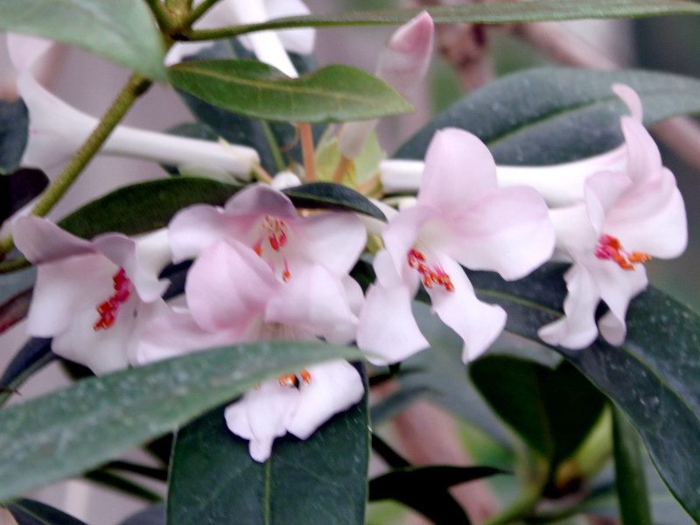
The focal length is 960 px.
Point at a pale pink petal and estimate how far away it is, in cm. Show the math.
Location: (503, 233)
Edges: (439, 247), (550, 222)
Span in the image = √((550 − 439)² + (247 − 222)²) = 114 px
True span ≈ 2.6 cm
Depth = focal length × true span / span in the image = 960 × 2.6 / 114 = 21.9 cm
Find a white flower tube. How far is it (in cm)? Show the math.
Location: (123, 140)
Edges: (20, 94), (249, 177)
Span in the image = √((249 − 20)² + (177 − 94)²) = 244 px
True span ≈ 7.0 cm
Depth = focal length × true span / span in the image = 960 × 7.0 / 244 = 27.5 cm
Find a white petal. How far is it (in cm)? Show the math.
Location: (325, 396)
Edges: (291, 433), (353, 367)
Span in the image = √((353 − 291)² + (433 − 367)²) = 91 px
True span ≈ 2.1 cm
Depth = focal length × true span / span in the image = 960 × 2.1 / 91 = 22.2 cm
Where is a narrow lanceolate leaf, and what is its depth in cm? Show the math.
Location: (287, 92)
Edges: (170, 80), (409, 104)
Span in the image = √((409 − 170)² + (104 − 80)²) = 240 px
True span ≈ 5.3 cm
Depth = focal length × true span / span in the image = 960 × 5.3 / 240 = 21.2 cm
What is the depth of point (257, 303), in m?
0.21
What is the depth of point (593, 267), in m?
0.24
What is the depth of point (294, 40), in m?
0.34
